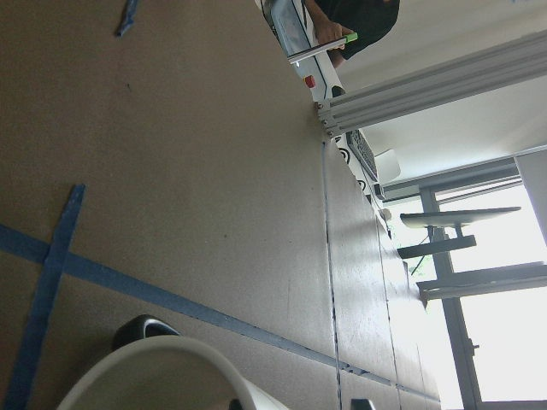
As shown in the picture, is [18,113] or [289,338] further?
[289,338]

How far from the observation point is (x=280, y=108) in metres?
0.504

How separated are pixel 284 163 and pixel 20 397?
361 mm

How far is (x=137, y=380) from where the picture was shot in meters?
0.178

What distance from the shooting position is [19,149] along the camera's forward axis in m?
0.175

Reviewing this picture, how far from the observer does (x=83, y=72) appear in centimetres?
21.8

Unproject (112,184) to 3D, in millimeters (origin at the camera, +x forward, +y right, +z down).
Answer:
(220, -89, -12)

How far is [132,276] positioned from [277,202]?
0.229m

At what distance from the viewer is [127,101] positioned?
9.70 inches

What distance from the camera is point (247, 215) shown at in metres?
0.360

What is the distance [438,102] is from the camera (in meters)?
0.600

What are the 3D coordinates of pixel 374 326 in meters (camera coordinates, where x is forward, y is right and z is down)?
(0.721, 0.184, 0.218)

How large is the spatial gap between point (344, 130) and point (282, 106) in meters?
0.194

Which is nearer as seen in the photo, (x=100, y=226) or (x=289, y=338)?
(x=100, y=226)

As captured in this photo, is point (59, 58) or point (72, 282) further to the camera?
point (59, 58)

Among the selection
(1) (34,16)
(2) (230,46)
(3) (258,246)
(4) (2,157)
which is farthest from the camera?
(2) (230,46)

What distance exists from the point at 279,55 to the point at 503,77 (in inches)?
12.52

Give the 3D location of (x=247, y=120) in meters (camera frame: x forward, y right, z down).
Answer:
(0.403, -0.027, -0.087)

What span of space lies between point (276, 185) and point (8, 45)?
0.291 m

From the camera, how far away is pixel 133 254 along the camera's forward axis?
22.4 cm

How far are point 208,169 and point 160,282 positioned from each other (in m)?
0.110

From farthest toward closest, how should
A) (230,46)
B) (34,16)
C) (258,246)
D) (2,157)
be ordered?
(230,46), (258,246), (34,16), (2,157)

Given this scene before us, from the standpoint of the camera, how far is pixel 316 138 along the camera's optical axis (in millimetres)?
628
